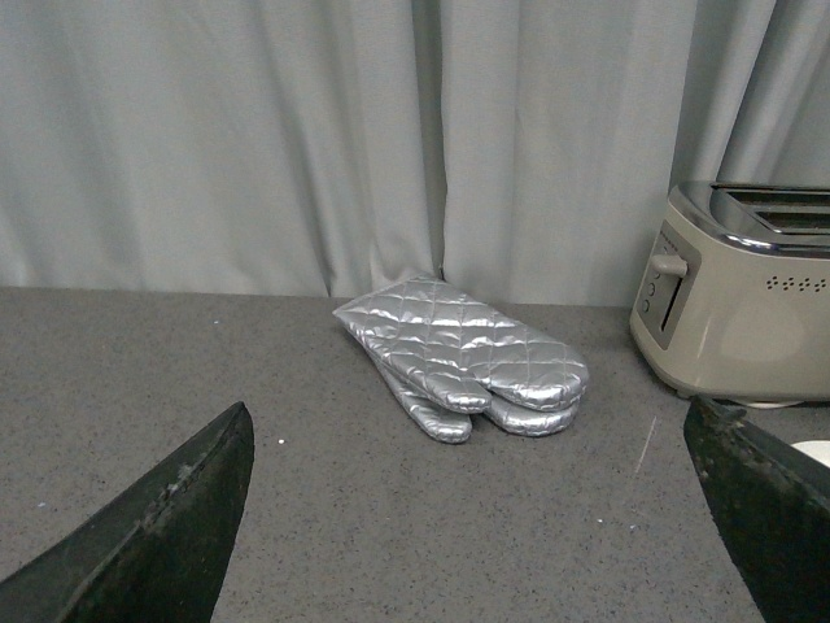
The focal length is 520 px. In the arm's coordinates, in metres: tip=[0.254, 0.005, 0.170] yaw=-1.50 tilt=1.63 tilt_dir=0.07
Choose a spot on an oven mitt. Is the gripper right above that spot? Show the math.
Oven mitt: at (467, 365)
Spot straight below the gripper: below the image
Error right in the image ~ 0.051 m
Error up in the image ~ 0.369 m
Image right, in the arm's axes = (cos(yaw), sin(yaw)) = (cos(-1.50), sin(-1.50)) = (0.071, -0.997)
Image up, in the arm's axes = (-sin(yaw), cos(yaw)) = (0.997, 0.071)
Move = error right * image right + error up * image up = 0.051 * (0.071, -0.997) + 0.369 * (0.997, 0.071) = (0.372, -0.025) m
Goal = tip + move = (0.254, 0.005) + (0.372, -0.025) = (0.626, -0.020) m
Distance to move = sqrt(0.372**2 + (-0.025)**2) = 0.373 m
Lined up (within 0.02 m)? 0.373 >= 0.02, so no
